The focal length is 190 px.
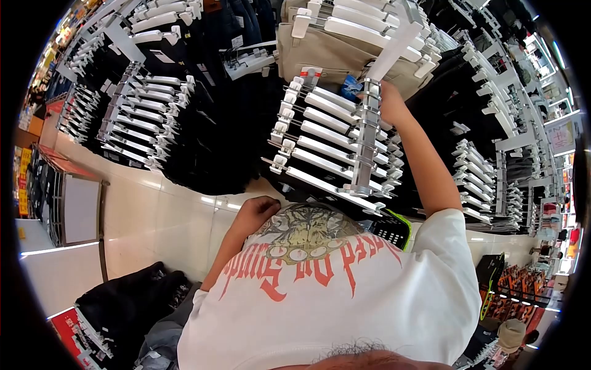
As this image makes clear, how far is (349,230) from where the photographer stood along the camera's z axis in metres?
0.36

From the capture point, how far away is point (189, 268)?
4.343 feet

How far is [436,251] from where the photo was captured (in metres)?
0.21

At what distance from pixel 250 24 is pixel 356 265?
71.0 cm

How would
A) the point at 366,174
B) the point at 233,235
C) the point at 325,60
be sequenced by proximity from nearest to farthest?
the point at 366,174 < the point at 325,60 < the point at 233,235

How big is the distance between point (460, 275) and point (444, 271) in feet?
0.10

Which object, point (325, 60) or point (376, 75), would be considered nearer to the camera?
point (376, 75)

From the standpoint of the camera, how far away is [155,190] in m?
1.41

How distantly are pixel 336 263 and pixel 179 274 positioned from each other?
1.75 meters

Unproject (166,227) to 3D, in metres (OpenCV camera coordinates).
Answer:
(-1.227, 0.427, 1.362)

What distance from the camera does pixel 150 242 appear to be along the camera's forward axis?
145.2 centimetres

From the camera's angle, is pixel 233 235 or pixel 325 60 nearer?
pixel 325 60

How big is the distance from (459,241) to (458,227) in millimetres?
43

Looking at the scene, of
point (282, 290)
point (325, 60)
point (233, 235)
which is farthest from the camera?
point (233, 235)

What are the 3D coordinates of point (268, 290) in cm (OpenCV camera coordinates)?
(-3.7, 12.8, 19.0)

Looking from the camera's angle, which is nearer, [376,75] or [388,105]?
[376,75]

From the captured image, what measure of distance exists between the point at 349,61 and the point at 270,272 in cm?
40.5

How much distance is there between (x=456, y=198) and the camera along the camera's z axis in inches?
11.69

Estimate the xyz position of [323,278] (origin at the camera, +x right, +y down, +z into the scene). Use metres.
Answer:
(0.025, 0.113, 0.196)

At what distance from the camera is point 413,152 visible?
34.4cm

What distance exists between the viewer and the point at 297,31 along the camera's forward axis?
246 millimetres

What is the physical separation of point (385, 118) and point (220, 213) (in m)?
1.41

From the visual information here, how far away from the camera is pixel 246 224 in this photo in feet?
1.33
